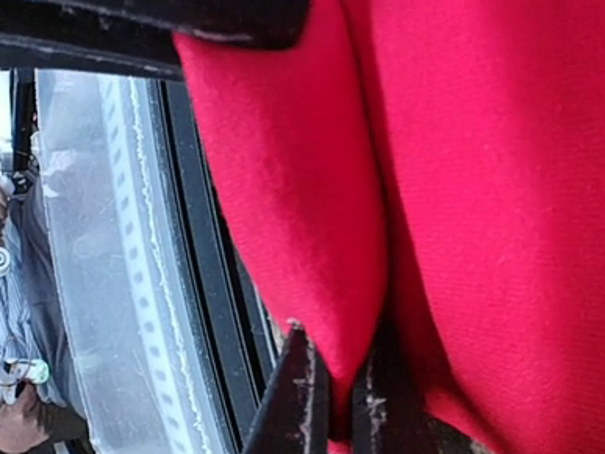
the red fabric sock at 554,116 depth value	5.8 cm
side offset the red fabric sock at 554,116	2.4 cm right
